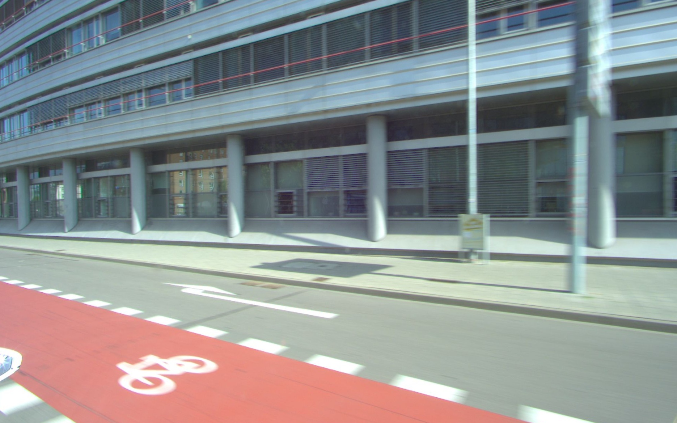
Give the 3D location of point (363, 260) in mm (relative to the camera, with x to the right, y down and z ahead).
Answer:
(722, 1364, 10323)

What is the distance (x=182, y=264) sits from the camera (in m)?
10.4

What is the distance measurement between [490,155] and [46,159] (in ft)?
75.6

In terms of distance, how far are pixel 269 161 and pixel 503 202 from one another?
8548 millimetres

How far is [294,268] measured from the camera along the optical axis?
369 inches

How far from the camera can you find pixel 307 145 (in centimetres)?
1351

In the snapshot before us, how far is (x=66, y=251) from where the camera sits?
1404cm

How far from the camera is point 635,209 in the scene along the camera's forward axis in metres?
9.33

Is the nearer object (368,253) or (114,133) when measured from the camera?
(368,253)

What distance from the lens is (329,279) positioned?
797 centimetres

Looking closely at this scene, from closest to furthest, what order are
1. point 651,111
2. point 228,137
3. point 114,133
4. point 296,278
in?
point 296,278 → point 651,111 → point 228,137 → point 114,133

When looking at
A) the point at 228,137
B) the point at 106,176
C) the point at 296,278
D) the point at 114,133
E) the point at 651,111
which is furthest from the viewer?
the point at 106,176

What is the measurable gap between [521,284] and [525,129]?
533cm

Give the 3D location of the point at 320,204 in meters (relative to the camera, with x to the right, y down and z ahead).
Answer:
(-0.67, -0.24, 13.31)

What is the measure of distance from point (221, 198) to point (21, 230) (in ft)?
54.3

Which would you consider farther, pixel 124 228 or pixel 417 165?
pixel 124 228

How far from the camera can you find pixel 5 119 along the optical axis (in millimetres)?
22902

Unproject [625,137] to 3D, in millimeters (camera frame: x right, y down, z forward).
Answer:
(7654, -1898, 9574)

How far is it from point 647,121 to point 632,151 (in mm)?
815

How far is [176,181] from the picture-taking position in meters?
16.9

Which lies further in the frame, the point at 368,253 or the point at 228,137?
the point at 228,137

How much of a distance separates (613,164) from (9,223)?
33491mm

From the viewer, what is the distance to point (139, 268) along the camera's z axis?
1040 cm
